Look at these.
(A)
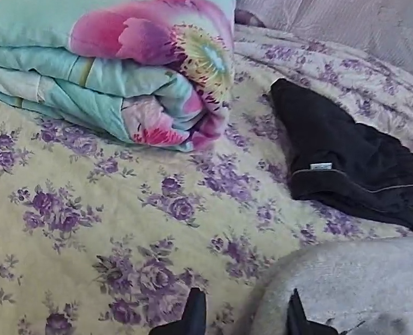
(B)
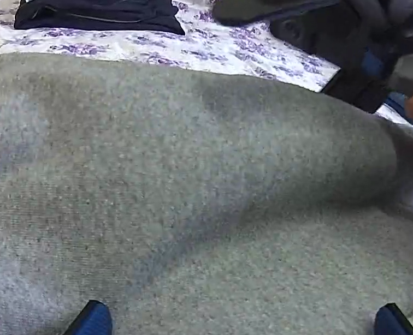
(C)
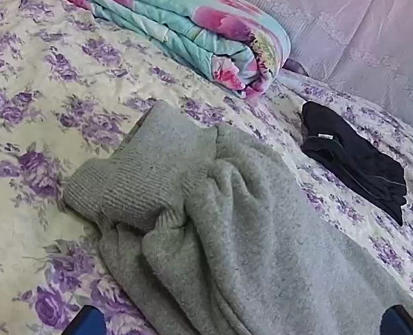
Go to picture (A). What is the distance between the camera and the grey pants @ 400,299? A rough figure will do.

Roughly 12 centimetres.

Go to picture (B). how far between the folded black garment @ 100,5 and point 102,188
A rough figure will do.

Roughly 42 centimetres.

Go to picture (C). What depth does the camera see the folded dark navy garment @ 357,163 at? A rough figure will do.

Roughly 59 centimetres.

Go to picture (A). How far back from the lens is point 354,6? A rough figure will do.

Roughly 60 centimetres.

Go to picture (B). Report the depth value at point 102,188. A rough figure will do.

Roughly 12 centimetres.

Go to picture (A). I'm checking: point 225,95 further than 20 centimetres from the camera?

Yep.

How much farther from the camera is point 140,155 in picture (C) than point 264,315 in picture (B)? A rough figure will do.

5 centimetres.

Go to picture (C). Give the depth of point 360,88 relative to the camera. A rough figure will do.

Roughly 86 centimetres.

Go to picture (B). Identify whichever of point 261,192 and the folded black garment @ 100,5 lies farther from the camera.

The folded black garment @ 100,5.

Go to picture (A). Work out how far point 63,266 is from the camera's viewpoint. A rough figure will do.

Roughly 21 centimetres.

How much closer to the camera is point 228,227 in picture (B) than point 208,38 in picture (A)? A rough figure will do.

19 centimetres.

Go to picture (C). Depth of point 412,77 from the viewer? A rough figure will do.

Roughly 80 centimetres.

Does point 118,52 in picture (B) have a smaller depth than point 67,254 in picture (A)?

Nope.

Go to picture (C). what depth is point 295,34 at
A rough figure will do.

Roughly 85 centimetres.

